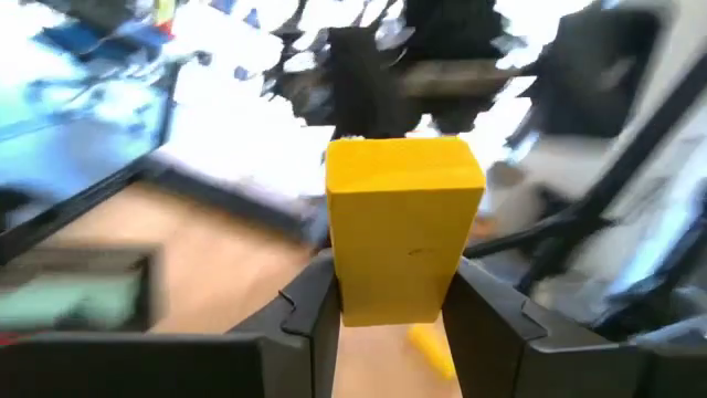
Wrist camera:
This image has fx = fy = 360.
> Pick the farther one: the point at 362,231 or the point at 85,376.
the point at 362,231
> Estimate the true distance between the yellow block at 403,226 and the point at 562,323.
It comes to 3.4 centimetres.
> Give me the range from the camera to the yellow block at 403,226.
The yellow block at 403,226 sits about 7.6 centimetres away.
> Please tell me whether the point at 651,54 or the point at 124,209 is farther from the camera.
My answer is the point at 124,209.
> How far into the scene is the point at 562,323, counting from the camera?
It's 6.2 centimetres away.
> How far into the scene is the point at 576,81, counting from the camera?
Maybe 19.0 centimetres.
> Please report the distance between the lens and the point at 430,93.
It's 20.4 centimetres away.
